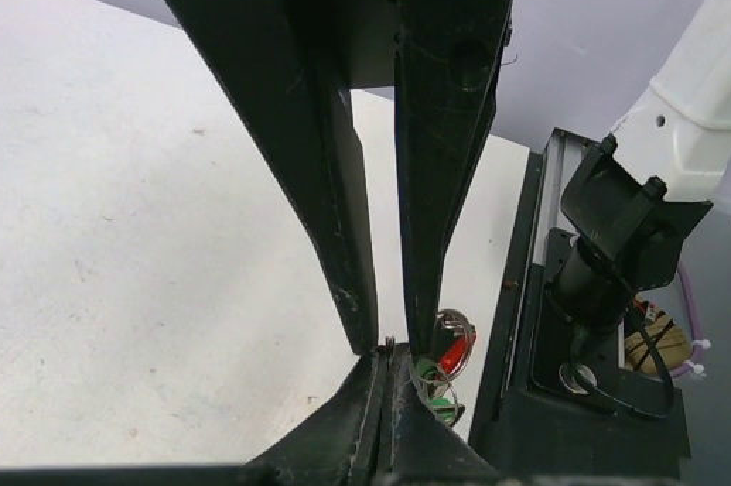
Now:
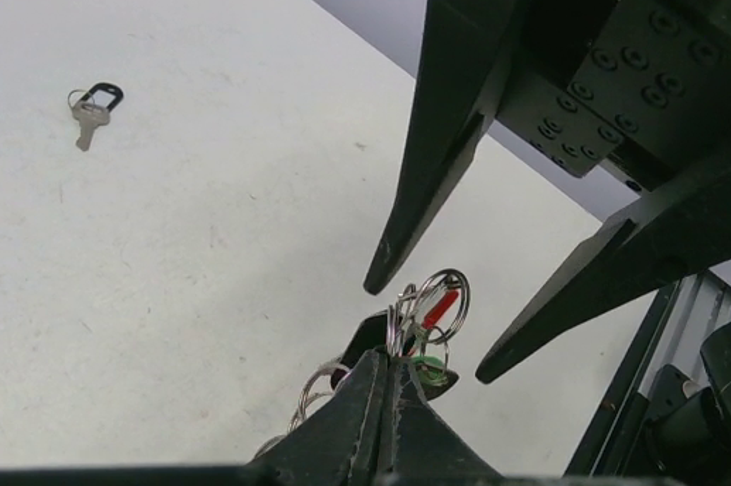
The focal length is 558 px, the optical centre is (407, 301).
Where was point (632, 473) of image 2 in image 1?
[544, 335]
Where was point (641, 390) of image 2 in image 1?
[535, 260]
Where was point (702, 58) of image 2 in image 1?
moved
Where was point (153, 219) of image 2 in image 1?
[12, 276]
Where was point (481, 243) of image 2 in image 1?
hidden
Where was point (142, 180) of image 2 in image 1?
out of view
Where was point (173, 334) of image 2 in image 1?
[75, 373]
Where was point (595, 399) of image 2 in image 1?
[496, 282]
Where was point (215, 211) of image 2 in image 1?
[74, 245]
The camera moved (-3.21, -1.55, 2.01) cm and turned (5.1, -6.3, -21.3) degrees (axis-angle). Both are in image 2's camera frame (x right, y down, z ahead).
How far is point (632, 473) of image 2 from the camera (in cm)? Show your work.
In image 1: (544, 335)
Lens distortion: small
Without the rotation = (544, 335) rotated by (-5.1, 6.3, 21.3) degrees = (580, 448)
Disparity in x = 580 − 632 = -52 px
Pixels from centre = 580 − 407 = 173 px
Depth = (focal length × move right − pixels from centre × move ahead) ÷ disparity = (558 × (-3.21) − 173 × 2.01) ÷ (-52) = (-1791.18 − 347.73) ÷ (-52) = -2138.91 ÷ (-52) = 41.1 cm
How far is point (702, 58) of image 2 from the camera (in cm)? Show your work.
In image 1: it moved, so can't triangulate
Depth by eye ≈ 11.1 cm
